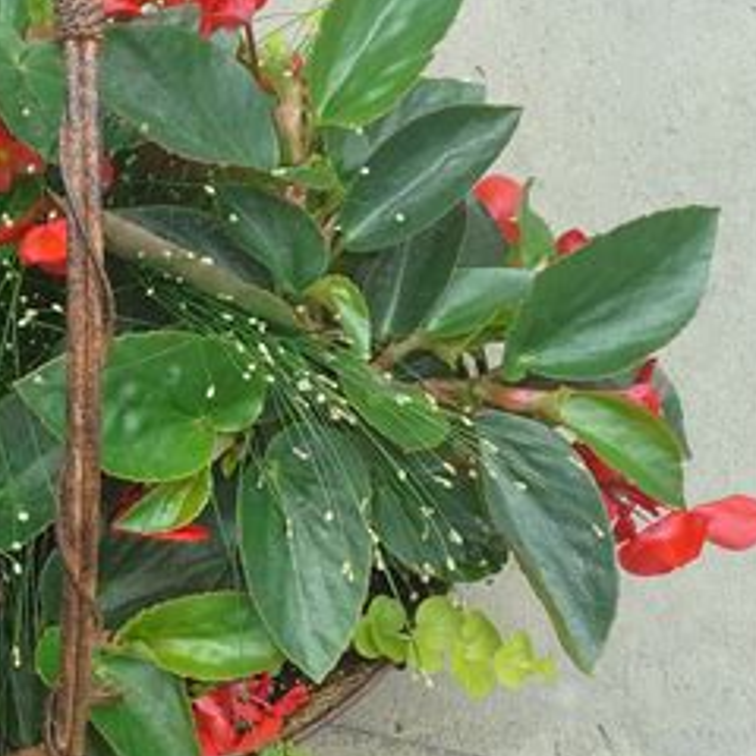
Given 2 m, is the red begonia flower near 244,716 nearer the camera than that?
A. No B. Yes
B
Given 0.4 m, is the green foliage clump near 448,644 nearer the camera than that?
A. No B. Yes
A
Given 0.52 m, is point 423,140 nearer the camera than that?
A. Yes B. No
B
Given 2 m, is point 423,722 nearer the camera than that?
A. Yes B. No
A
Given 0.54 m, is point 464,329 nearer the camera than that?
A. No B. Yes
A
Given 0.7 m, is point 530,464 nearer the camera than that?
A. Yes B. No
B
